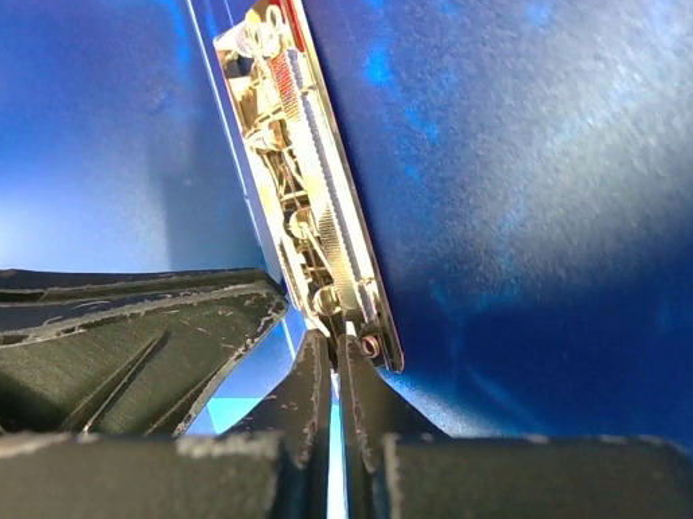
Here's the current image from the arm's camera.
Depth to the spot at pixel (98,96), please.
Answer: 0.198m, roughly.
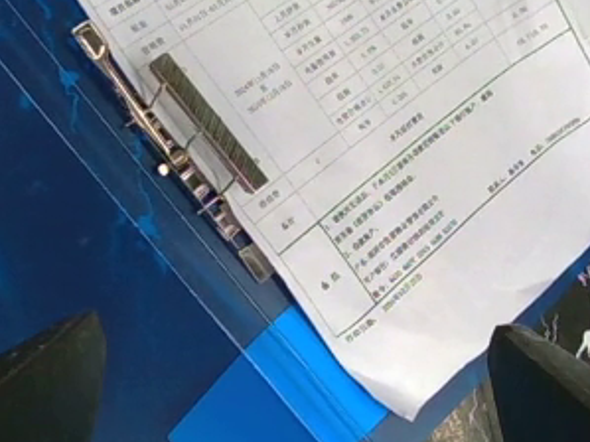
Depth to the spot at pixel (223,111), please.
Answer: 0.348m, roughly.
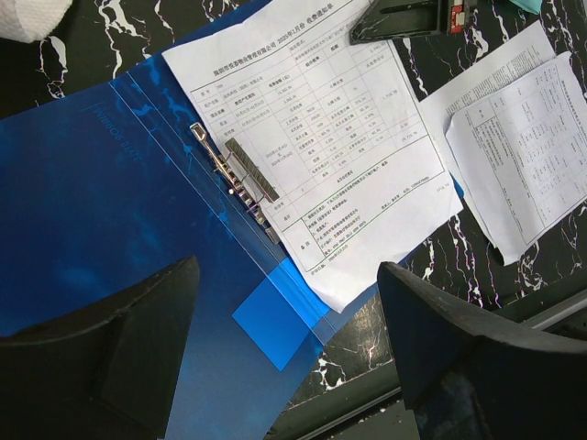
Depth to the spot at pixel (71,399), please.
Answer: 0.064m, roughly.
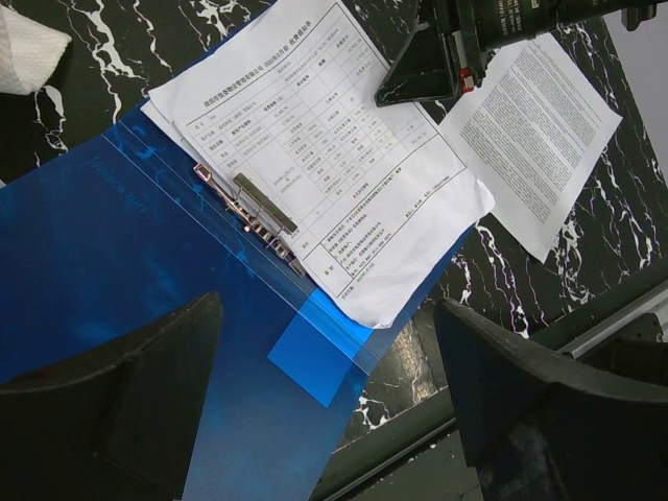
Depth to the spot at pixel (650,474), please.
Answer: 0.055m, roughly.
